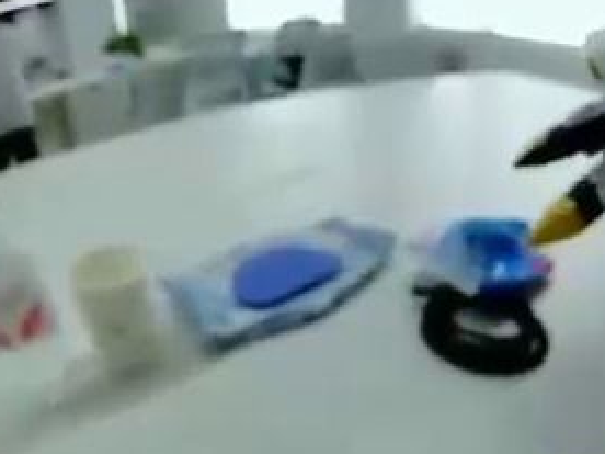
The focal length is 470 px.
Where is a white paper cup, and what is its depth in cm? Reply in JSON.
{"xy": [108, 277], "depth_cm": 32.6}
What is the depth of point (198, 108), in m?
2.60
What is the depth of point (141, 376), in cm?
35.2
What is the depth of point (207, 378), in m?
0.35
